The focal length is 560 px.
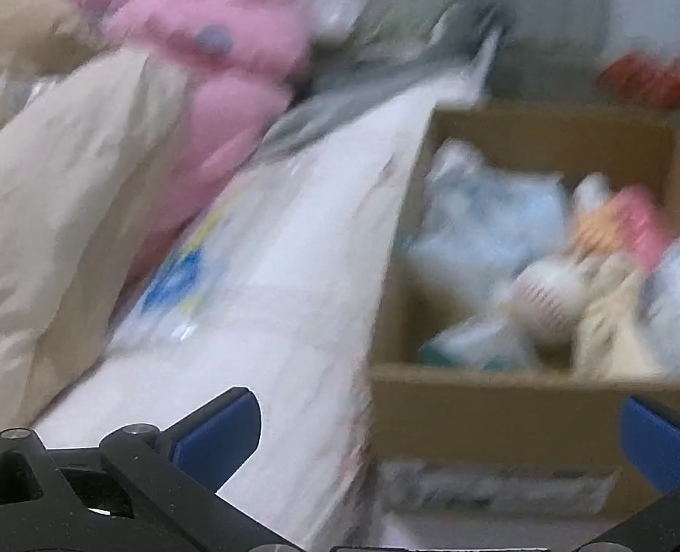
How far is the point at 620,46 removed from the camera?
2.346 meters

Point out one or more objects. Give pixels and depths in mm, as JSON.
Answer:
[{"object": "pink quilt", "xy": [200, 19], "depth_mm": 635}, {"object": "cardboard box", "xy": [597, 393], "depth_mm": 193}]

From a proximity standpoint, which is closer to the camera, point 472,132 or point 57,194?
point 57,194

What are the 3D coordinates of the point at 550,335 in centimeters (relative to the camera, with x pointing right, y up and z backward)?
(12.7, -3.7, -32.4)

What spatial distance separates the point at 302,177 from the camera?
1.415 feet

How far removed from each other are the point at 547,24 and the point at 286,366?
2.862 meters

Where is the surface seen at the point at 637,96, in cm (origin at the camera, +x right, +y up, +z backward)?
(113.4, 70.7, -188.6)

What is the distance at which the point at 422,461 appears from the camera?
9.41 inches

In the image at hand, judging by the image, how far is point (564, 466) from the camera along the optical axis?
22.5cm

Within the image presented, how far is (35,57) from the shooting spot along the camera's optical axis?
0.368 m

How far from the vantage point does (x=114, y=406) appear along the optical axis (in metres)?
0.293

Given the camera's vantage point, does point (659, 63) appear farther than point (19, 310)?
Yes

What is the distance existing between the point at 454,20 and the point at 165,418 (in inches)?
32.49

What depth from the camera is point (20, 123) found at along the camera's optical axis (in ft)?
1.055

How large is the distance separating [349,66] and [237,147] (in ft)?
1.179

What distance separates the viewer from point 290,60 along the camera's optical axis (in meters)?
0.662

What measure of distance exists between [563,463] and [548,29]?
2894 millimetres

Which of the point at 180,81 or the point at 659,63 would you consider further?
the point at 659,63
